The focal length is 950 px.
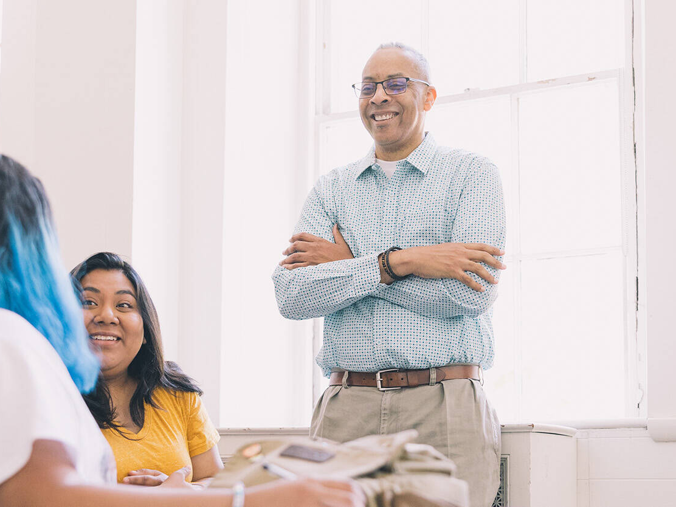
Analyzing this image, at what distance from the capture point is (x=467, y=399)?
2.40m

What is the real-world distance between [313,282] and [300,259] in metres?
0.15

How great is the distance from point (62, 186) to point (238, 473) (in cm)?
277

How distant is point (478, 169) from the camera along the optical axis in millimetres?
2587

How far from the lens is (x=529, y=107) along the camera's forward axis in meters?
3.54

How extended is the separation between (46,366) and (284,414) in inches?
108

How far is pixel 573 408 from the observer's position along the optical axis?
3.29m

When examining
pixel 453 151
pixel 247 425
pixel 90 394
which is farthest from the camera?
pixel 247 425

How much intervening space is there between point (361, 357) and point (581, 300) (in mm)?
1166

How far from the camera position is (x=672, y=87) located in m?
3.02

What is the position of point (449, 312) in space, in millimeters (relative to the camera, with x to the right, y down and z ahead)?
(281, 148, 2426)

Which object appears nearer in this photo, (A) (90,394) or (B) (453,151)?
(A) (90,394)

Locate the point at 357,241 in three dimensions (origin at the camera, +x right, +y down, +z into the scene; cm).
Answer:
(5, -3, 263)

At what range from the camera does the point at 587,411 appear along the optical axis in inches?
128

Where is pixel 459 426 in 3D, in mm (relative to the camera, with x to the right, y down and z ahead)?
(299, 428, 2375)

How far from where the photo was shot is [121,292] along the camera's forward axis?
2.38 m

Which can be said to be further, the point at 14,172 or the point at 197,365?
the point at 197,365

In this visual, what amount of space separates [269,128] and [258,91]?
0.51ft

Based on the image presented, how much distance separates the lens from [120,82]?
364cm

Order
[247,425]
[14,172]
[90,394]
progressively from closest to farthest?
[14,172] → [90,394] → [247,425]

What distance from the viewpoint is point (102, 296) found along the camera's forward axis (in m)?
2.36

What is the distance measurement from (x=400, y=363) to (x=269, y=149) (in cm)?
165

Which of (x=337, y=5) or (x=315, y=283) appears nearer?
(x=315, y=283)
